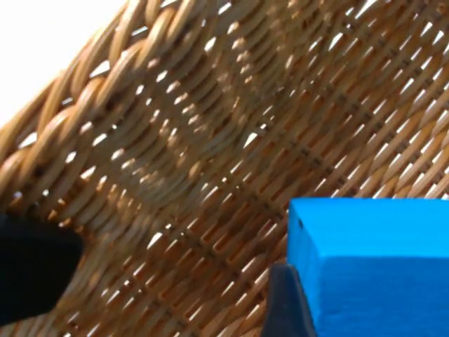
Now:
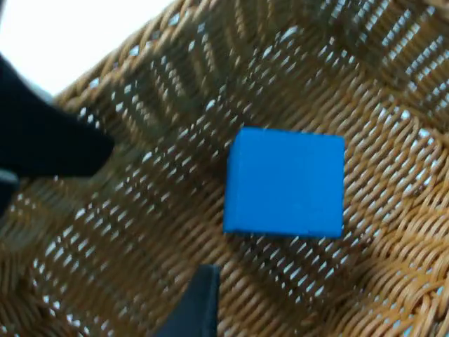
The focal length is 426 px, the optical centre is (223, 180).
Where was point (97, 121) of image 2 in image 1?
[46, 208]
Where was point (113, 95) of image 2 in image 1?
[71, 158]
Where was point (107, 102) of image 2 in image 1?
[60, 170]
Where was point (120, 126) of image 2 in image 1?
[95, 203]
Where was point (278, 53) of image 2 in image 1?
[354, 45]
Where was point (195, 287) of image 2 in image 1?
on the gripper
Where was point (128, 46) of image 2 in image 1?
[89, 64]
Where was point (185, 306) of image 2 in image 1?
on the gripper
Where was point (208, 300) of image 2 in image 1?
on the gripper
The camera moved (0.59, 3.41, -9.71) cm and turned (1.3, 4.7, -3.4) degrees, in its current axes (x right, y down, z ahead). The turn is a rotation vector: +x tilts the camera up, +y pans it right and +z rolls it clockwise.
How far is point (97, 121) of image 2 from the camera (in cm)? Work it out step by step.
Match in image 1: (46, 208)
Lens distortion: small
With the camera's turn undone = (46, 208) rotated by (-1.3, -4.7, 3.4) degrees = (1, 207)
Shift in x = 1 - 97 = -96 px
Pixels from centre = 1 - 223 = -222 px
Depth = (focal length · move right - pixels from centre · move ahead) / shift = (426 · 0.59 - (-222) · (-9.71)) / (-96) = (251.34 - 2155.62) / (-96) = -1904.28 / (-96) = 19.8 cm
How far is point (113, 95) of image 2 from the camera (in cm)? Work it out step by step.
Match in image 1: (71, 158)
Lens distortion: small
With the camera's turn undone = (71, 158) rotated by (-1.3, -4.7, 3.4) degrees = (32, 157)
Shift in x = 32 - 113 = -81 px
Pixels from centre = 32 - 223 = -191 px
Depth = (focal length · move right - pixels from centre · move ahead) / shift = (426 · 0.59 - (-191) · (-9.71)) / (-81) = (251.34 - 1854.61) / (-81) = -1603.27 / (-81) = 19.8 cm
